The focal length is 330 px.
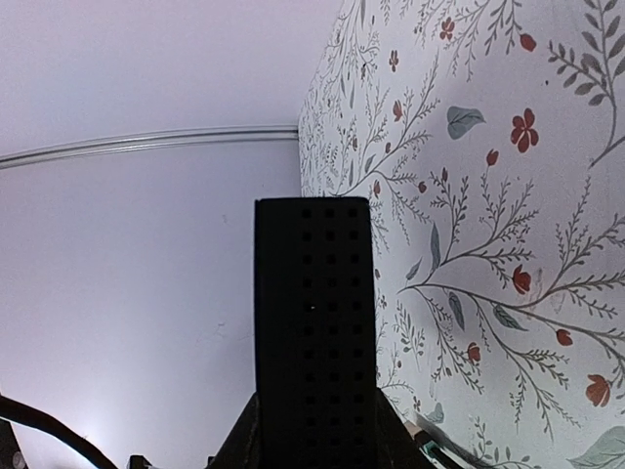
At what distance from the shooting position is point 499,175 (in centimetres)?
13.0

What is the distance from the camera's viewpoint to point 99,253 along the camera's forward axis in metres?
0.681

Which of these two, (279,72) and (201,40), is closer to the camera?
(201,40)

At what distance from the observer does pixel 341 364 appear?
71 millimetres

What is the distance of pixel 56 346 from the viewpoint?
64.7cm

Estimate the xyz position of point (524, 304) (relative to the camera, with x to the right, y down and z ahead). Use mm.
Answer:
(87, 29, 116)

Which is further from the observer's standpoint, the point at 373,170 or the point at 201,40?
the point at 201,40

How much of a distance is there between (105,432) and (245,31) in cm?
96.9

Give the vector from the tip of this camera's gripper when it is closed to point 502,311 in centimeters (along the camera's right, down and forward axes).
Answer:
(8.3, -1.7, 3.7)

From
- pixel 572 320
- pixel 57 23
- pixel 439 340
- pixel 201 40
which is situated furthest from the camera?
pixel 201 40

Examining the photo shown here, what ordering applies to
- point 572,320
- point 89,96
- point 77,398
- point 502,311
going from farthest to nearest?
point 77,398 > point 89,96 > point 502,311 > point 572,320

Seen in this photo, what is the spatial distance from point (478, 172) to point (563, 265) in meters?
0.064

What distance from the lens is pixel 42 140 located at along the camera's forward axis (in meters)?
0.593

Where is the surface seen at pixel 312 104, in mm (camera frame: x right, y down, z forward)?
(-2, -216, 532)

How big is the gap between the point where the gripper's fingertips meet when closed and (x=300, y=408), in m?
0.028

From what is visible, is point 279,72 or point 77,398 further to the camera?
point 77,398

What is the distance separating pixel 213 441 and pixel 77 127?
0.821m

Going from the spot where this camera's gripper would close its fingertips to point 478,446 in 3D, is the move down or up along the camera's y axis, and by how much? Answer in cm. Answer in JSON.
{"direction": "down", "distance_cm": 6.1}

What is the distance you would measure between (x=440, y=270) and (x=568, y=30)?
0.142 metres

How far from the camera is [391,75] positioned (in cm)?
23.0

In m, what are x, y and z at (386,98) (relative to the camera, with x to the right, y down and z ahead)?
(0.057, -0.106, 0.244)

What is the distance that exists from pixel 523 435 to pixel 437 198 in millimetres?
135

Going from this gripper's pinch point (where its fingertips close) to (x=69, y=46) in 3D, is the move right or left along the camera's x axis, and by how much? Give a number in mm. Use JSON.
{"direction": "left", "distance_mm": 328}

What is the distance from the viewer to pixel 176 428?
70.2 centimetres

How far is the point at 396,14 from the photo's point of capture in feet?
0.664

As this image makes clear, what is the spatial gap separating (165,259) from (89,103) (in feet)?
1.258

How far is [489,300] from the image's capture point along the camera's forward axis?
14.0cm
